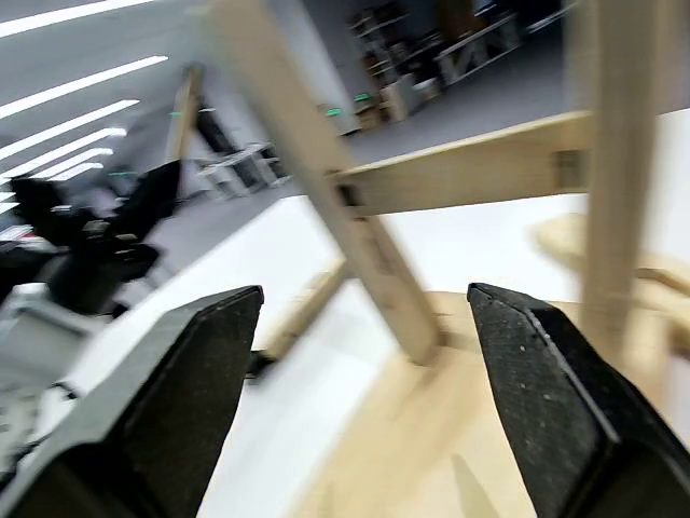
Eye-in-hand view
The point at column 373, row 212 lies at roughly 170 mm from the camera.
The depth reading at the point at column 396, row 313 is 209 mm.
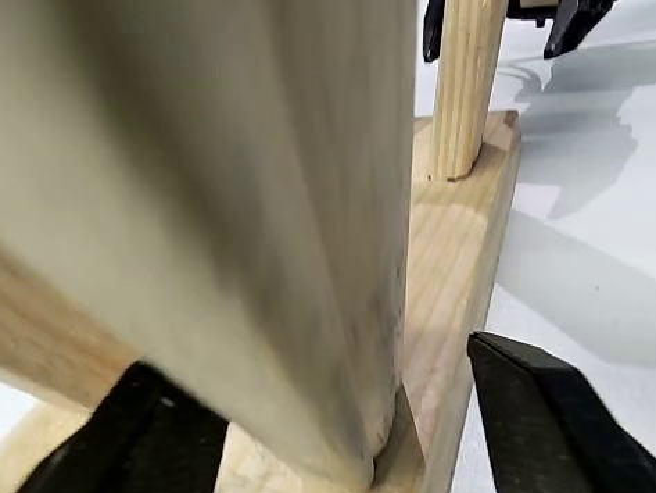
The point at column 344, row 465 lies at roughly 90 mm from the camera.
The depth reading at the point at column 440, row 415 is 109 mm.
